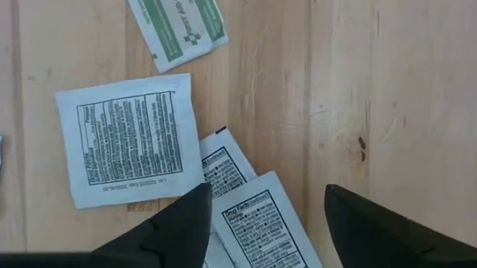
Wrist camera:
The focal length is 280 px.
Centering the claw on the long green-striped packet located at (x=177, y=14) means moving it 4cm to the left and 7cm up.
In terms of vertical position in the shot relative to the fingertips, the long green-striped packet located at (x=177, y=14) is further up.
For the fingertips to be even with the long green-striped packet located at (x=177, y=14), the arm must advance 3cm.
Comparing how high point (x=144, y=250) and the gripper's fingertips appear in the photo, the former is lower.
